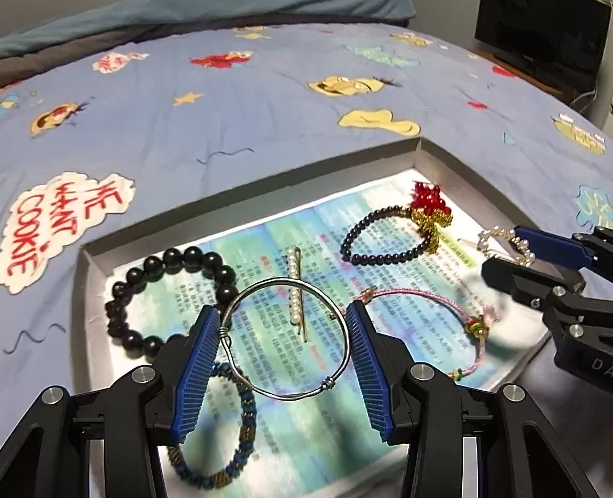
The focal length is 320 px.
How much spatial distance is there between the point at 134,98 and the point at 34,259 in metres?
0.332

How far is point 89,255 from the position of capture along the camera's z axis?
0.603 feet

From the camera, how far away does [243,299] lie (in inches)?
7.57

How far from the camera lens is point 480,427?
0.208 feet

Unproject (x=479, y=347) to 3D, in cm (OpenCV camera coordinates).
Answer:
(10.5, 6.0, 16.8)

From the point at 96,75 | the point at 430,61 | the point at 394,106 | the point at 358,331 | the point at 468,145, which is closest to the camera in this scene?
the point at 358,331

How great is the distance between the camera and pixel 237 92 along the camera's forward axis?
41.9 centimetres

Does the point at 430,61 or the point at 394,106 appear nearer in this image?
the point at 394,106

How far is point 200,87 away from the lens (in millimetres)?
438

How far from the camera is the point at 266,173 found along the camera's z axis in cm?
27.6

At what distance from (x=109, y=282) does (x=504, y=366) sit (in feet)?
0.868

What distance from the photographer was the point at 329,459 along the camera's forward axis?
0.132 meters

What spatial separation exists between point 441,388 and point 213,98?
447 mm

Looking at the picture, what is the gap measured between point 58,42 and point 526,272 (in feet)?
3.687

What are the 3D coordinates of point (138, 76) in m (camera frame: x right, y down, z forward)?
(-0.316, -0.329, 0.491)

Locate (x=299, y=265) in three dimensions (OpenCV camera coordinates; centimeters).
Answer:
(-0.5, 1.1, 21.2)

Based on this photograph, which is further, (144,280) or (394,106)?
(394,106)

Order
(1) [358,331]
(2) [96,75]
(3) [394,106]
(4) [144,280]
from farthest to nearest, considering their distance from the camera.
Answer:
(2) [96,75], (3) [394,106], (4) [144,280], (1) [358,331]

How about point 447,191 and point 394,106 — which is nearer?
point 447,191

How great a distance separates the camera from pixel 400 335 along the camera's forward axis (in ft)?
0.592

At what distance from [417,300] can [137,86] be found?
1.784 ft

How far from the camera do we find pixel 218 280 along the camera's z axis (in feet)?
0.632

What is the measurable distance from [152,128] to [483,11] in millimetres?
1710
